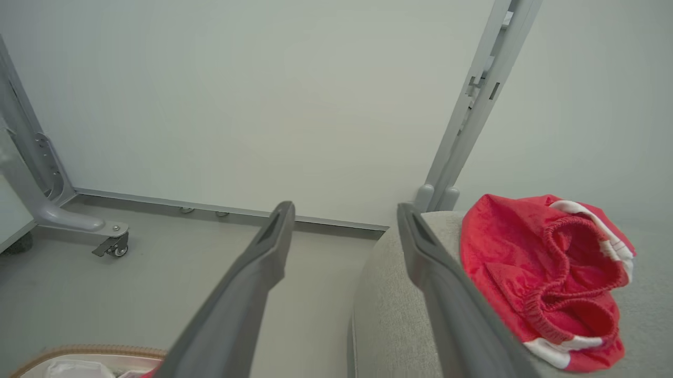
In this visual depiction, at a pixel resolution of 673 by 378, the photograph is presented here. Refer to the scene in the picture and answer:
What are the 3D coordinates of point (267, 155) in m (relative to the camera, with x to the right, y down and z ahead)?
(-0.165, -0.079, 0.624)

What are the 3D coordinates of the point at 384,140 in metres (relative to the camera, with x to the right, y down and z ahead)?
(0.113, -0.110, 0.598)

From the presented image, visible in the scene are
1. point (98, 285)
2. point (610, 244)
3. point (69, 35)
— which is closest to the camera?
point (610, 244)

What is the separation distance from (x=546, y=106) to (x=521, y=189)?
21.8 cm

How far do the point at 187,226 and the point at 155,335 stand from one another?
319 mm

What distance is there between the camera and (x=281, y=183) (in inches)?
26.26

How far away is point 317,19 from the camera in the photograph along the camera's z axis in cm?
46.8

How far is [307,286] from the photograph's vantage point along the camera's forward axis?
63.6 cm

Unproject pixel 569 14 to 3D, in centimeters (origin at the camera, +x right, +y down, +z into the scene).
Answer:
(43.4, -32.4, 45.0)

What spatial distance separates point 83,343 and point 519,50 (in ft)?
3.328

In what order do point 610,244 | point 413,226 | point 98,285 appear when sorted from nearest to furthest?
point 413,226
point 610,244
point 98,285

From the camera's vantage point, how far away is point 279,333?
53.2 centimetres

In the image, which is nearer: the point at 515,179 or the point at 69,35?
the point at 69,35

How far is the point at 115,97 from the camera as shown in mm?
545

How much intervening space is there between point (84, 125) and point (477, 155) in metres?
0.936

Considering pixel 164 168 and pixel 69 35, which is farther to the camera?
pixel 164 168

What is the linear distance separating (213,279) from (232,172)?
10.38 inches

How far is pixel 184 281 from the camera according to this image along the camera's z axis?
0.598 metres

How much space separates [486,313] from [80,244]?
2.973ft

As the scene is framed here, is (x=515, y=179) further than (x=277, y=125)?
Yes

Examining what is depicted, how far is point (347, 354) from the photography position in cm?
51.8

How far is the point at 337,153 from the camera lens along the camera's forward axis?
61.7 centimetres

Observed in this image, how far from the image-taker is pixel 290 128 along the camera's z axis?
1.919 feet
